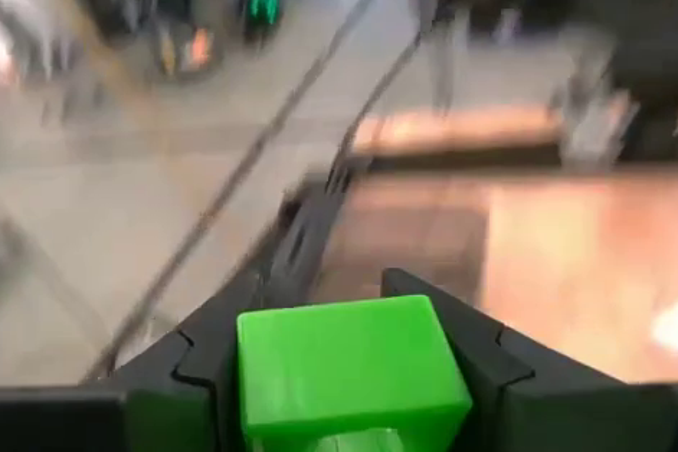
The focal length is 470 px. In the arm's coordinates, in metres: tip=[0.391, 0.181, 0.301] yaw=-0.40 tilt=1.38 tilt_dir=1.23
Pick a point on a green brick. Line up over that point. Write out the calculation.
Green brick: pixel (347, 373)
Where the gripper would land: below the picture
Error right in the picture ≈ 0.006 m
Error up in the picture ≈ -0.041 m (as if seen from straight overhead; perspective puts the point's pixel above the landing spot)
Picture right, in the arm's axes = (cos(yaw), sin(yaw)) = (cos(-0.40), sin(-0.40)) = (0.921, -0.389)
Picture up, in the arm's axes = (-sin(yaw), cos(yaw)) = (0.389, 0.921)
Move = error right × picture right + error up × picture up = 0.006 × (0.921, -0.389) + (-0.041) × (0.389, 0.921) = (-0.010, -0.040) m
New position = tip + move = (0.391, 0.181) + (-0.010, -0.040) = (0.381, 0.141) m
Length of the move = √((-0.010)² + (-0.040)²) = 0.041 m
Lined up before the move (within 0.02 m)? 0.041 ≥ 0.02, so no
